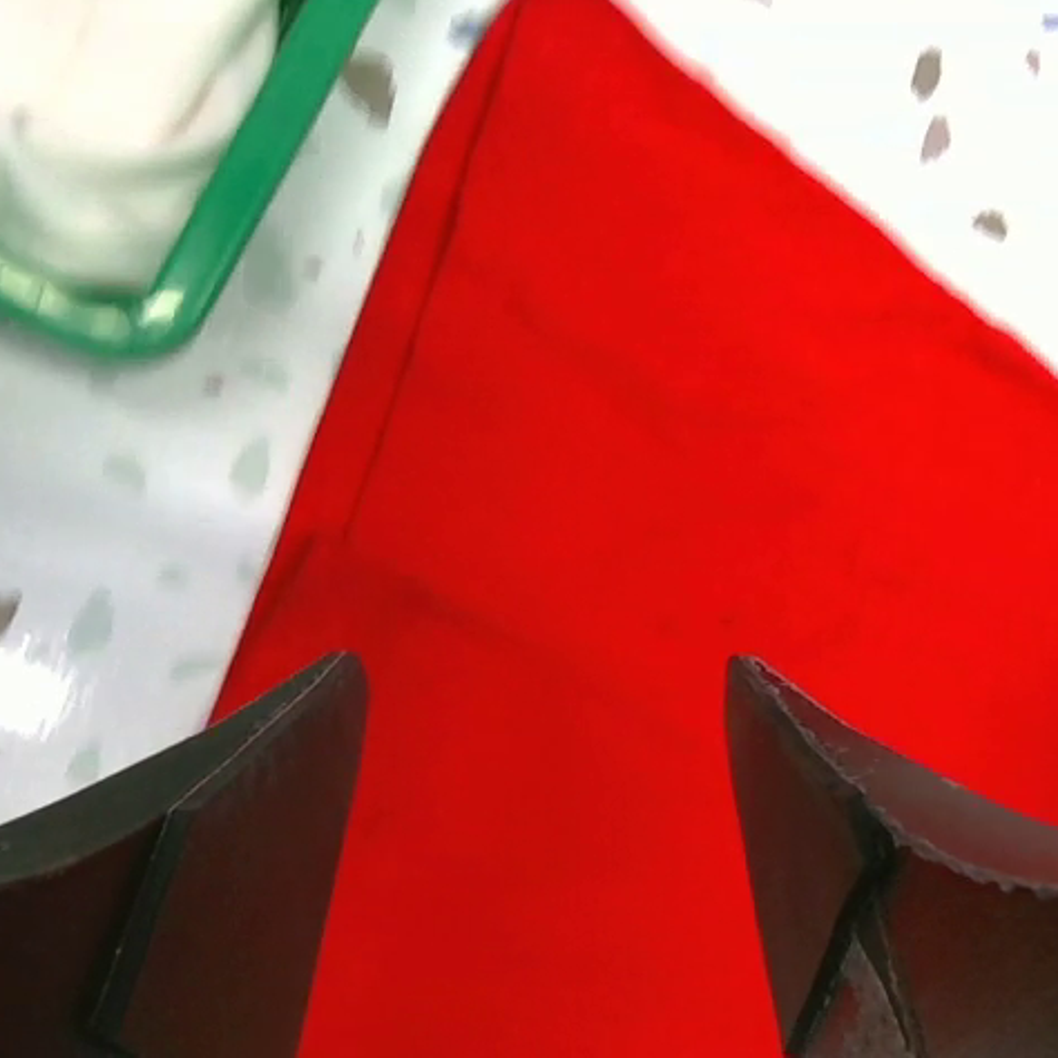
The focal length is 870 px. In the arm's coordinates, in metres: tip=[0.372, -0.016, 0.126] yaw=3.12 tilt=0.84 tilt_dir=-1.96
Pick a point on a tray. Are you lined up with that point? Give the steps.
Tray: pixel (275, 137)
Going straight down, the gripper lands at: (411, 587)
Error right in the picture ≈ -0.038 m
Error up in the picture ≈ 0.101 m
Picture right, in the arm's axes = (cos(yaw), sin(yaw)) = (cos(3.12), sin(3.12)) = (-1.000, 0.022)
Picture up, in the arm's axes = (-sin(yaw), cos(yaw)) = (-0.022, -1.000)
Move = error right · picture right + error up · picture up = -0.038 · (-1.000, 0.022) + 0.101 · (-0.022, -1.000) = (0.036, -0.102) m
New position = tip + move = (0.372, -0.016) + (0.036, -0.102) = (0.408, -0.118) m
Distance to move = √(0.036² + (-0.102)²) = 0.108 m
Lined up (within 0.02 m)? 0.108 ≥ 0.02, so no
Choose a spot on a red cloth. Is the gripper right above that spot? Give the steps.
Red cloth: pixel (657, 422)
Going straight down, the gripper lands at: (411, 587)
Error right in the picture ≈ 0.080 m
Error up in the picture ≈ 0.049 m
Picture right, in the arm's axes = (cos(yaw), sin(yaw)) = (cos(3.12), sin(3.12)) = (-1.000, 0.022)
Picture up, in the arm's axes = (-sin(yaw), cos(yaw)) = (-0.022, -1.000)
Move = error right · picture right + error up · picture up = 0.080 · (-1.000, 0.022) + 0.049 · (-0.022, -1.000) = (-0.081, -0.047) m
New position = tip + move = (0.372, -0.016) + (-0.081, -0.047) = (0.291, -0.063) m
Distance to move = √((-0.081)² + (-0.047)²) = 0.094 m
Lined up (within 0.02 m)? 0.094 ≥ 0.02, so no
